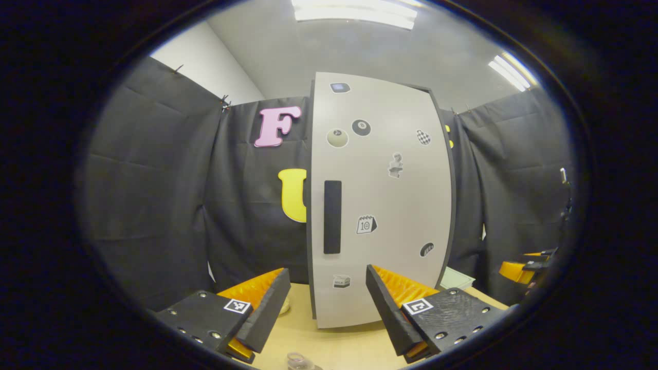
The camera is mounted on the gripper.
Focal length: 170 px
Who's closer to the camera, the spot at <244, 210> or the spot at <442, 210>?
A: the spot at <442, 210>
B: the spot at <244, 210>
A: the spot at <442, 210>

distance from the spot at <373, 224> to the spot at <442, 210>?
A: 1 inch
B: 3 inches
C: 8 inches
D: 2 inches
C: 8 inches

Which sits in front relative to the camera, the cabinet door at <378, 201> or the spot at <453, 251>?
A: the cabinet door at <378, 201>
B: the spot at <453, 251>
A: the cabinet door at <378, 201>

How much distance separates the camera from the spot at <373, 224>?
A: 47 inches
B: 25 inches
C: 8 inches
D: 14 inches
D: 14 inches

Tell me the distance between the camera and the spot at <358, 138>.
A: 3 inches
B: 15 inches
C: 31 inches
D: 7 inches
B: 15 inches

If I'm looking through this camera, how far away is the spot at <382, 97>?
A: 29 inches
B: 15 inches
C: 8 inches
B: 15 inches

